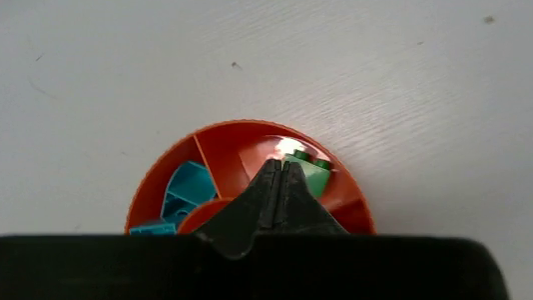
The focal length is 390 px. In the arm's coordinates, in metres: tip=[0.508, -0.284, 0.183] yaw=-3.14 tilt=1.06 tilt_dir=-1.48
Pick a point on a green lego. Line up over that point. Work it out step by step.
Green lego: at (312, 168)
Where the gripper would land: (325, 180)
Error right in the image ≈ 0.001 m
Error up in the image ≈ 0.005 m
Image right, in the arm's axes = (cos(yaw), sin(yaw)) = (cos(-3.14), sin(-3.14)) = (-1.000, -0.002)
Image up, in the arm's axes = (-sin(yaw), cos(yaw)) = (0.002, -1.000)
Move = error right · image right + error up · image up = 0.001 · (-1.000, -0.002) + 0.005 · (0.002, -1.000) = (-0.001, -0.005) m
Target = tip + move = (0.508, -0.284) + (-0.001, -0.005) = (0.507, -0.289) m
Distance to move = √((-0.001)² + (-0.005)²) = 0.005 m
Lined up before the move (within 0.02 m)? 0.005 < 0.02, so yes
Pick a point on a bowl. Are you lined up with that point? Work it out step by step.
Bowl: at (222, 153)
Where the gripper would land: (325, 180)
Error right in the image ≈ -0.054 m
Error up in the image ≈ 0.014 m
Image right, in the arm's axes = (cos(yaw), sin(yaw)) = (cos(-3.14), sin(-3.14)) = (-1.000, -0.002)
Image up, in the arm's axes = (-sin(yaw), cos(yaw)) = (0.002, -1.000)
Move = error right · image right + error up · image up = -0.054 · (-1.000, -0.002) + 0.014 · (0.002, -1.000) = (0.054, -0.014) m
Target = tip + move = (0.508, -0.284) + (0.054, -0.014) = (0.562, -0.298) m
Distance to move = √(0.054² + (-0.014)²) = 0.056 m
Lined up (within 0.02 m)? 0.056 ≥ 0.02, so no
